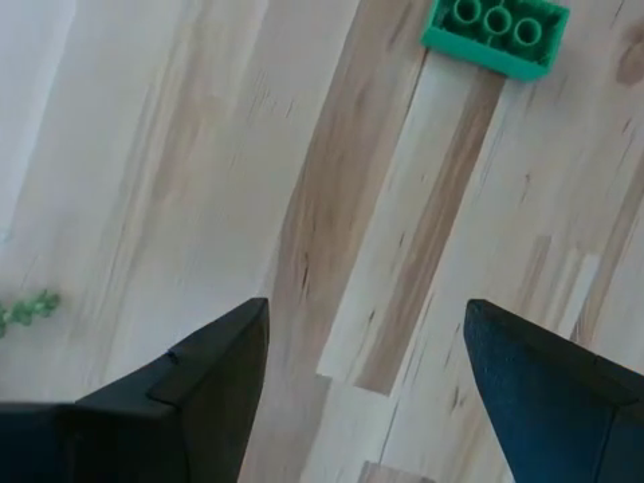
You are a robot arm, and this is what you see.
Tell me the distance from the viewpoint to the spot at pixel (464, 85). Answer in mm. 230 mm
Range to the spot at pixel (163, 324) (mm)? 236 mm
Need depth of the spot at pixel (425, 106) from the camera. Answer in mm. 231 mm
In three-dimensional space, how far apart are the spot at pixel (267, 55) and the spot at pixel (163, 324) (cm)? 15.3 cm
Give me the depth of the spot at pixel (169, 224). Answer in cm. 23.2 cm
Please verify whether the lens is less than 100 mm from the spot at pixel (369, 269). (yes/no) No
